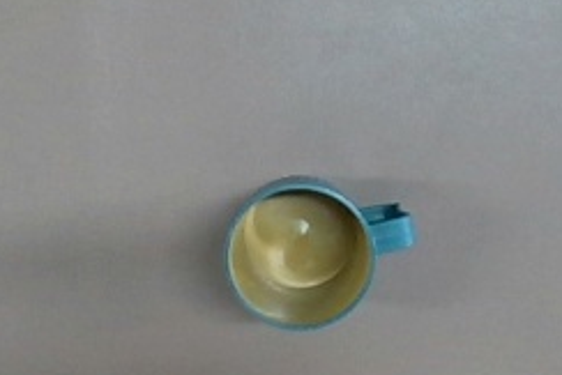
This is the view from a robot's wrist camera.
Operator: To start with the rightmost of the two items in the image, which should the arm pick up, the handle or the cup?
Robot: the handle
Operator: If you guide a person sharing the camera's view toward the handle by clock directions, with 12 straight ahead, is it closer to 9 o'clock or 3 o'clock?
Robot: 3 o'clock
